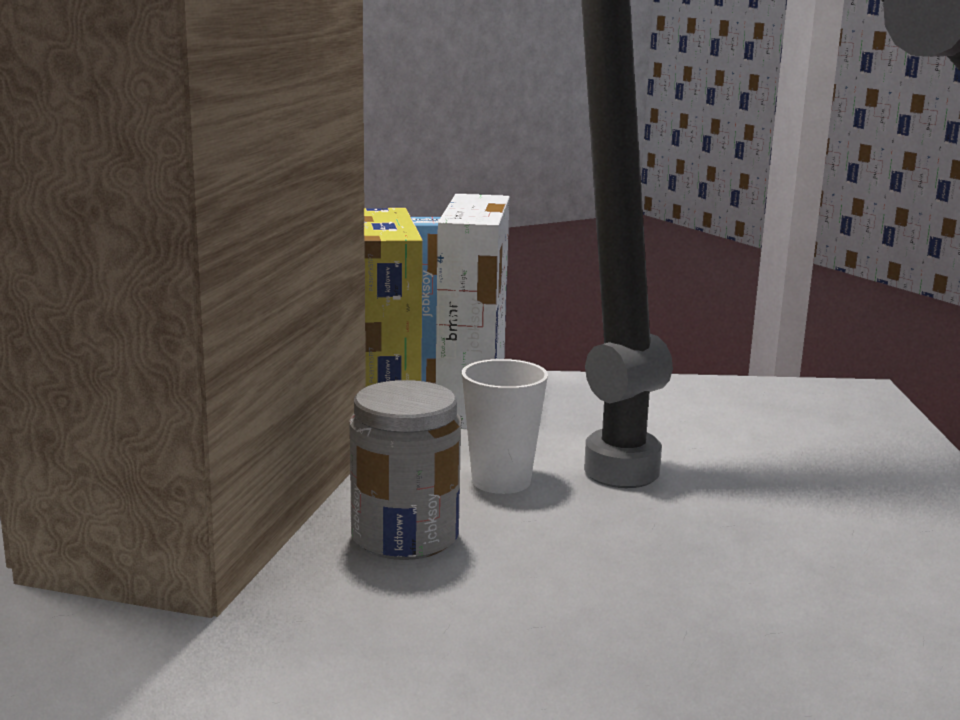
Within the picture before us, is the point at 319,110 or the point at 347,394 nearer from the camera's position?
the point at 319,110

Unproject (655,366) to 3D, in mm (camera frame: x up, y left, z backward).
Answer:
(-6, -157, -1045)

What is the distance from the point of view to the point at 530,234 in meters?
5.055

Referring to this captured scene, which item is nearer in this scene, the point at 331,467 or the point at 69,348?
the point at 69,348

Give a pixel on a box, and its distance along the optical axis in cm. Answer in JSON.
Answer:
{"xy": [470, 287], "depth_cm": 114.4}

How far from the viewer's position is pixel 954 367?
3463 millimetres

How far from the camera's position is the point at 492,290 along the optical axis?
114.3 centimetres

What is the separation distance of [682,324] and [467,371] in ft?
9.354

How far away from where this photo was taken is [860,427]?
1.223m

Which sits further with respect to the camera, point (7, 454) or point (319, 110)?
point (319, 110)

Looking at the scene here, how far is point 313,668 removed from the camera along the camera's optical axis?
781 millimetres

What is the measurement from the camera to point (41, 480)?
840 mm

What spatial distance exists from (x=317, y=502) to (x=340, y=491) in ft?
0.132

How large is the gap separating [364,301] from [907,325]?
3189 mm

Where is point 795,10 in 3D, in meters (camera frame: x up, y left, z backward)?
(0.668, -0.603, -2.233)

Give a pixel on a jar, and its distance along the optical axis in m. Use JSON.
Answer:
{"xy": [405, 469], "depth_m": 0.895}

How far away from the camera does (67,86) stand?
2.425ft

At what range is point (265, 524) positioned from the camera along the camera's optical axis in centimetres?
90.4

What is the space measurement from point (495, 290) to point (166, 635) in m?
0.479
